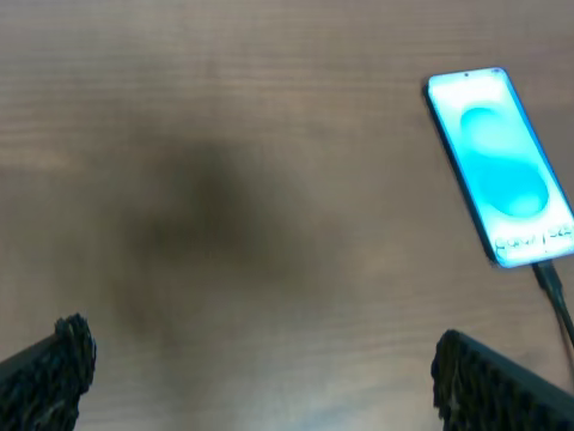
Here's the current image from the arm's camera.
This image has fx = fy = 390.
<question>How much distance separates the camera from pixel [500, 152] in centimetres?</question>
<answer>About 31.3 cm</answer>
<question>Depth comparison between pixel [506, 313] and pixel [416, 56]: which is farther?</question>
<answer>Pixel [416, 56]</answer>
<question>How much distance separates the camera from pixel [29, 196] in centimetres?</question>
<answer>About 25.2 cm</answer>
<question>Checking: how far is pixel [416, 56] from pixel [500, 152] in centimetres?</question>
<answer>About 10.8 cm</answer>
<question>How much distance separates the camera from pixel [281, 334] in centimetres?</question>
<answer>About 25.1 cm</answer>
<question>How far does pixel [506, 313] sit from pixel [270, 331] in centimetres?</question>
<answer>About 16.7 cm</answer>
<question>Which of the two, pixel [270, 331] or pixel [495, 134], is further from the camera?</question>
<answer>Pixel [495, 134]</answer>
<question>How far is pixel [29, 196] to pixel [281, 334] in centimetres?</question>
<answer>About 19.4 cm</answer>
